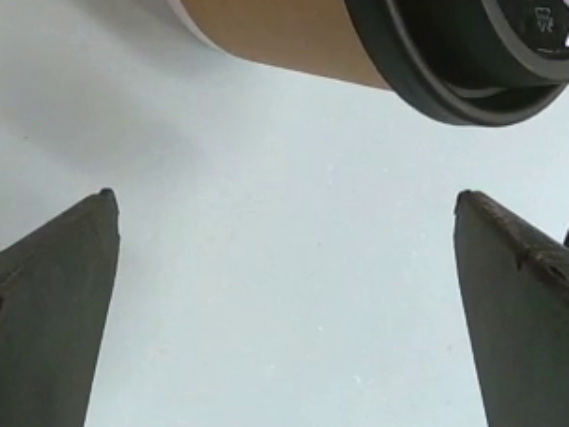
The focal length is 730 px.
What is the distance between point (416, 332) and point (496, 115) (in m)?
0.16

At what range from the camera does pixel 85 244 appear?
127 mm

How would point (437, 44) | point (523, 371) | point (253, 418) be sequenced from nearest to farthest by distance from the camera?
point (523, 371) < point (437, 44) < point (253, 418)

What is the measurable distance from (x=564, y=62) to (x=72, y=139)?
119 millimetres

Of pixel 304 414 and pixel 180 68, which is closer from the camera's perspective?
pixel 180 68

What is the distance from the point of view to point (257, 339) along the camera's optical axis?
23.9 cm

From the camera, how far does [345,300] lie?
0.26 meters

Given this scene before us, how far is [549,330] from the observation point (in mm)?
98

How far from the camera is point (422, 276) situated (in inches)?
11.42

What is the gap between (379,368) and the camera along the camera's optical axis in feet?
0.92

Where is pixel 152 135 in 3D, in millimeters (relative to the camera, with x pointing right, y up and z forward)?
(-36, 22, 202)

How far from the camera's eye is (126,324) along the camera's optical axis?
207 millimetres

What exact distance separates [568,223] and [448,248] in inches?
3.76

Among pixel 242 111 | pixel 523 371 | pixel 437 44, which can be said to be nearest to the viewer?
pixel 523 371

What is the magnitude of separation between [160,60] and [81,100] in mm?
25

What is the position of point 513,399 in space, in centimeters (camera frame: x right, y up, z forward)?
(3.5, -2.9, 11.6)

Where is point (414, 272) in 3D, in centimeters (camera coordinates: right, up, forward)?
(5.0, -2.2, 28.6)

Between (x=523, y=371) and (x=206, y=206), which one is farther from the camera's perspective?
(x=206, y=206)

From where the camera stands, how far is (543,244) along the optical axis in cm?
11.5

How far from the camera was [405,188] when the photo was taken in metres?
0.28

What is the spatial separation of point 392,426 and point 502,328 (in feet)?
0.60

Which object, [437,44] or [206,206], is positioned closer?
[437,44]

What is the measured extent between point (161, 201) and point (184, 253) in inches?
0.70
